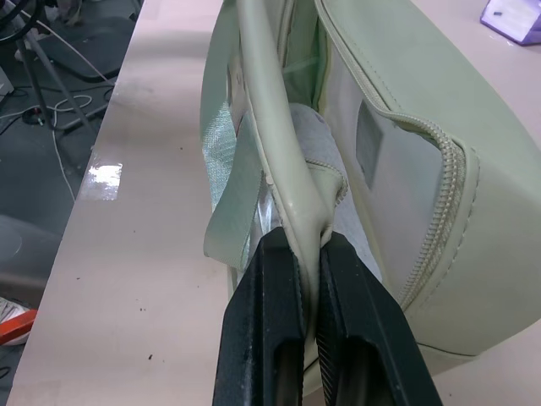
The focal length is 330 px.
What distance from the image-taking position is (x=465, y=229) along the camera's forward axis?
0.079m

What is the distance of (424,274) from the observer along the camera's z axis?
0.275 ft

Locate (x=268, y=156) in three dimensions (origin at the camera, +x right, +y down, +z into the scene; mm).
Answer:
(1, -12, 86)

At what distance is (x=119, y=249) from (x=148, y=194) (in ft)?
0.166

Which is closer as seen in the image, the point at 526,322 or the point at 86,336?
the point at 526,322

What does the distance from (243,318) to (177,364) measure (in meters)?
0.144

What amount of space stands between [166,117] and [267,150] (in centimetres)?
26.1

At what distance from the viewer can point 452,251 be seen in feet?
0.266

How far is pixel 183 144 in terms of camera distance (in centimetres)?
29.6

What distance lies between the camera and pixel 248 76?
0.101 m

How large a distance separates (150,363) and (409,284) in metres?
0.155

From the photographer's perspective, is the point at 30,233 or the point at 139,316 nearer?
the point at 139,316

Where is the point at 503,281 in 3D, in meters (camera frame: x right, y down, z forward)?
(0.060, 0.020, 0.083)

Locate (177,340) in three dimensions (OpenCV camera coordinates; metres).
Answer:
(-0.051, 0.079, 0.191)

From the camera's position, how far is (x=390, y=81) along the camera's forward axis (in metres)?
0.105

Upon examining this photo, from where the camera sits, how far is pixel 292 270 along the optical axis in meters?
0.069

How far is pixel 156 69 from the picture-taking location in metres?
0.372

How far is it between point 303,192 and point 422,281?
39mm

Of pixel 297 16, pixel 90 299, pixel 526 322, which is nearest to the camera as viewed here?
pixel 526 322

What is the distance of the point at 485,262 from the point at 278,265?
5.3 centimetres

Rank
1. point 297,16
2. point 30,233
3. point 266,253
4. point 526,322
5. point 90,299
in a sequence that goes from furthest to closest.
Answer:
point 30,233 > point 90,299 > point 297,16 > point 526,322 > point 266,253

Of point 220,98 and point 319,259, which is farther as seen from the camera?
point 220,98

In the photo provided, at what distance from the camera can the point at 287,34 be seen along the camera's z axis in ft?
0.528
